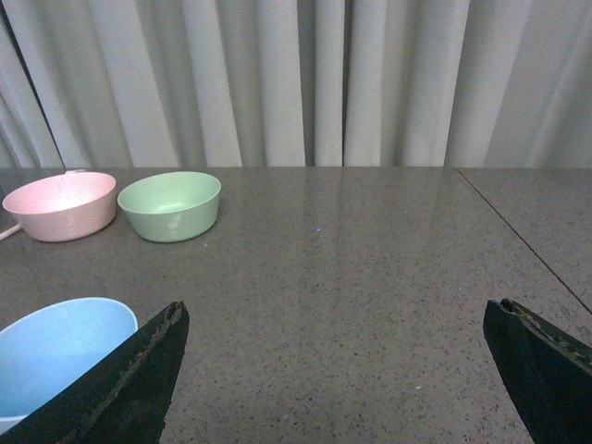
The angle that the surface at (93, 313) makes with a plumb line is 12°.
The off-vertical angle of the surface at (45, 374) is 9°.
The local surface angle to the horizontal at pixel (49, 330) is 83°.
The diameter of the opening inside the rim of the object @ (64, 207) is 0.110 m.
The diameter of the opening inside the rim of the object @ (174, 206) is 0.114 m.
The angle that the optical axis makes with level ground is 29°.
